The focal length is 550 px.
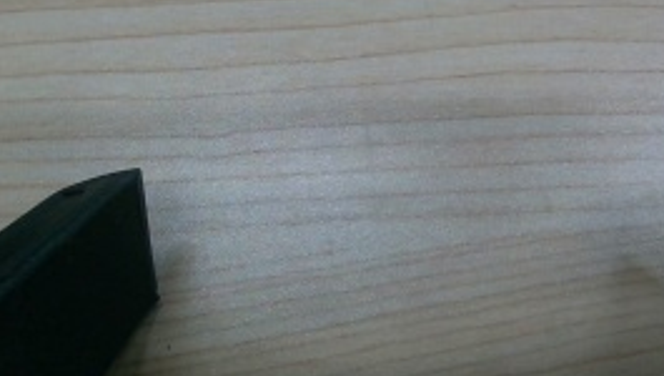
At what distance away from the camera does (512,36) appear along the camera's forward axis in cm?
11.8

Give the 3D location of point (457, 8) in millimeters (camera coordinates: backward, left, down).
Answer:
(-122, -29, -41)

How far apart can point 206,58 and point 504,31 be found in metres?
0.066

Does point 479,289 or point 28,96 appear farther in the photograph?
point 28,96

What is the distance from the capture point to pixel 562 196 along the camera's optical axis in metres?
0.102

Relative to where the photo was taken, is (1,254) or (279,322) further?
(279,322)

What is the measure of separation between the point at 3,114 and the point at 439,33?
9.4 cm

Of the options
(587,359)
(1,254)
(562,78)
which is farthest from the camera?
(562,78)

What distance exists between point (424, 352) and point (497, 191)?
0.033 m

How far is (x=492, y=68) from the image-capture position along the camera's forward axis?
115 millimetres

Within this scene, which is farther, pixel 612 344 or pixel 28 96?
pixel 28 96

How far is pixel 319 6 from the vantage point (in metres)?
0.124

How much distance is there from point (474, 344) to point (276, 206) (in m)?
0.044

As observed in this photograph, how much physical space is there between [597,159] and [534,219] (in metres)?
0.019

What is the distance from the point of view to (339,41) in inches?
4.71

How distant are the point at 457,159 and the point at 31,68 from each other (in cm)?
9.3

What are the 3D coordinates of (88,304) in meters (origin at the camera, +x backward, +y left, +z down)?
(-0.073, 0.031, 0.015)

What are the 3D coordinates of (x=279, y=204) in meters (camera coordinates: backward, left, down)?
(-0.105, 0.010, 0.003)

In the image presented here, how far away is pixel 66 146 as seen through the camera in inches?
4.44

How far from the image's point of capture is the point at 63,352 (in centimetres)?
6.8

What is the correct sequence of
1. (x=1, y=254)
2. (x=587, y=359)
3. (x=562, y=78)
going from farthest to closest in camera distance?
(x=562, y=78), (x=587, y=359), (x=1, y=254)

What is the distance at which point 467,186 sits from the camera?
104mm

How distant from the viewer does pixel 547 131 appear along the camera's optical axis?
108mm
